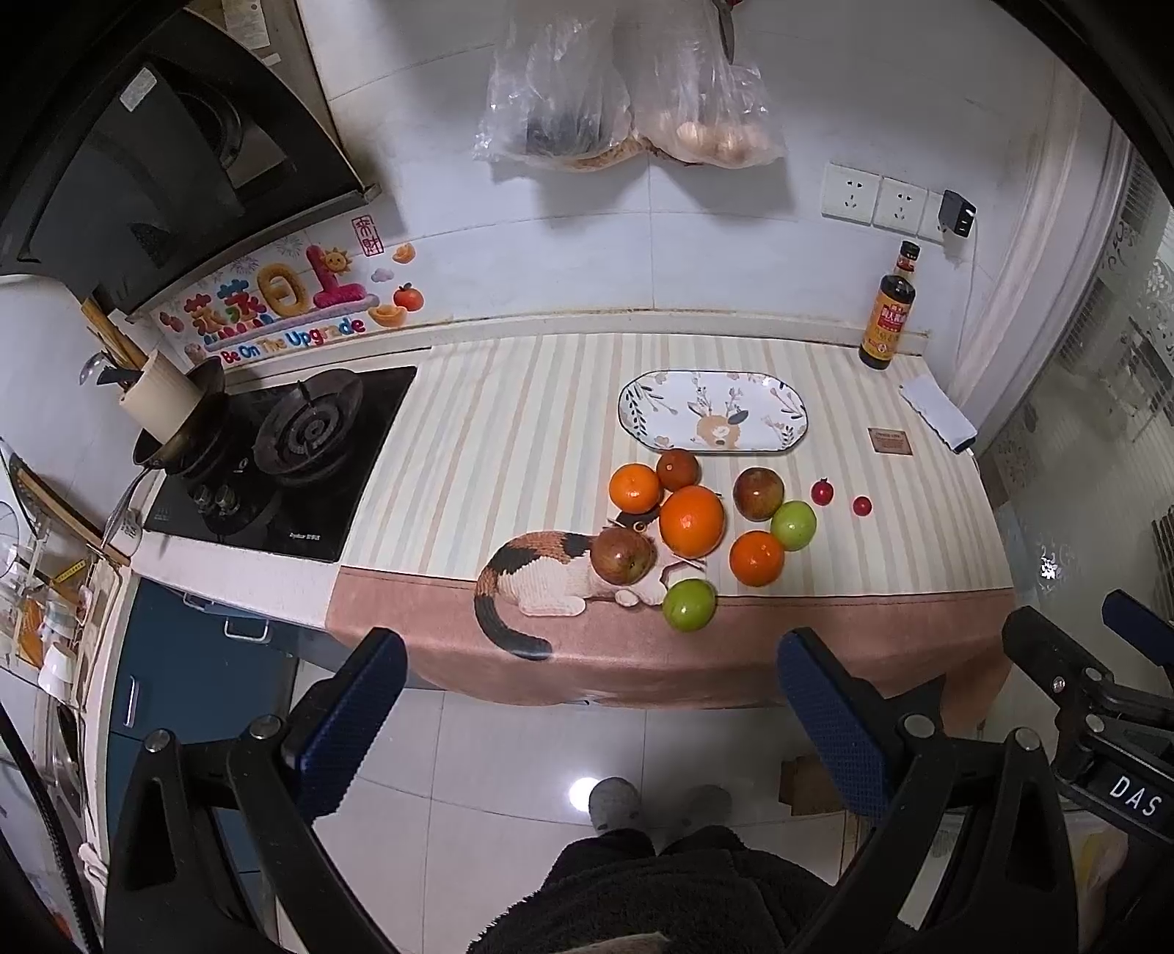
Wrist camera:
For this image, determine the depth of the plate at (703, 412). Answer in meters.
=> about 0.635 m
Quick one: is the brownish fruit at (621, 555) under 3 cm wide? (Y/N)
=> N
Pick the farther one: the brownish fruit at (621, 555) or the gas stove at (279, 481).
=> the gas stove
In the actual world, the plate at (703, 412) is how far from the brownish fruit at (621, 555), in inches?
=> about 10.9 in
